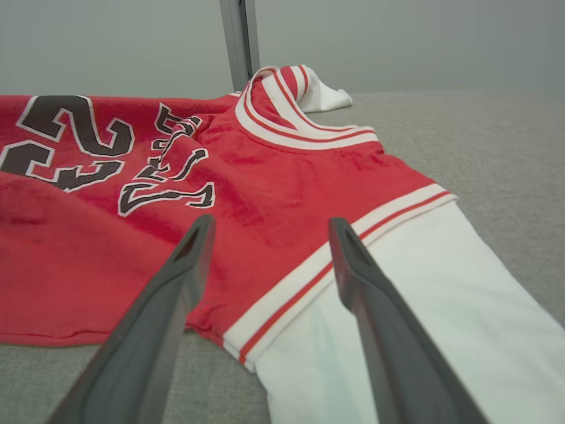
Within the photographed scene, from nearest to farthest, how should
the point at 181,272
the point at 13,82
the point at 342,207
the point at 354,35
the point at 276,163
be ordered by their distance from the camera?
the point at 181,272 < the point at 342,207 < the point at 276,163 < the point at 354,35 < the point at 13,82

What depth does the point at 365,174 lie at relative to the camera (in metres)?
0.208

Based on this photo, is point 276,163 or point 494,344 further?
point 276,163

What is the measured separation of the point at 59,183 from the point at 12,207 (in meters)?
0.038

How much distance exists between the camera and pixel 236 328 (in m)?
0.130

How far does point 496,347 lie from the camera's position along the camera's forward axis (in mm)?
127

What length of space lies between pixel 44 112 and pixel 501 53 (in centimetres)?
74.6

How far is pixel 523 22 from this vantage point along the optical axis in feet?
1.707

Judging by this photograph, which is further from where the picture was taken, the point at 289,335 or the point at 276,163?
the point at 276,163

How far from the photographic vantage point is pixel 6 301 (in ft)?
0.478

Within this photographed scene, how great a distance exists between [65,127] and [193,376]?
0.217 m

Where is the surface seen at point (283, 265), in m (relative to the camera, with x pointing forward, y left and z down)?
(0.155, 0.000, 0.028)

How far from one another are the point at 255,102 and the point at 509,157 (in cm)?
22.0

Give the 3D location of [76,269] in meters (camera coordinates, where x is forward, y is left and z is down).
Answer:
(0.156, 0.115, 0.032)

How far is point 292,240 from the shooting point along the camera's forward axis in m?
0.167

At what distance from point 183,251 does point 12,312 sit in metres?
0.131

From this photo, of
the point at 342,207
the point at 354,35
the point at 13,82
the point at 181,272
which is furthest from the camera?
the point at 13,82

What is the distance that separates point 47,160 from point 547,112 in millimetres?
468

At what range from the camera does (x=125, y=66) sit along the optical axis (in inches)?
24.03

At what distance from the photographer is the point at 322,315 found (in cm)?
13.9

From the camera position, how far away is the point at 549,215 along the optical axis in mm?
182

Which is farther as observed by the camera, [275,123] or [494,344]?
[275,123]

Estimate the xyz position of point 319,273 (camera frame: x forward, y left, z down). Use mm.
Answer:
(152, -20, 32)
